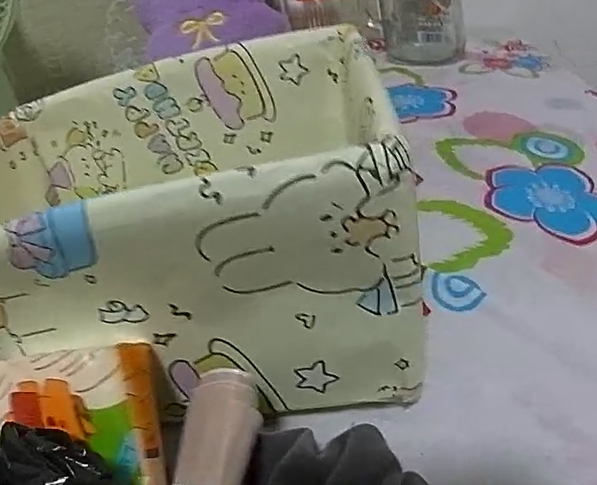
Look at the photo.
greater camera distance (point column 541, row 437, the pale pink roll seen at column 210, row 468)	Point column 541, row 437.
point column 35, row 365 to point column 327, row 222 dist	9 centimeters.
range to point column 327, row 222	13 centimeters.
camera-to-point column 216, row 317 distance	15 centimeters.
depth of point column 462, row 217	27 centimeters.
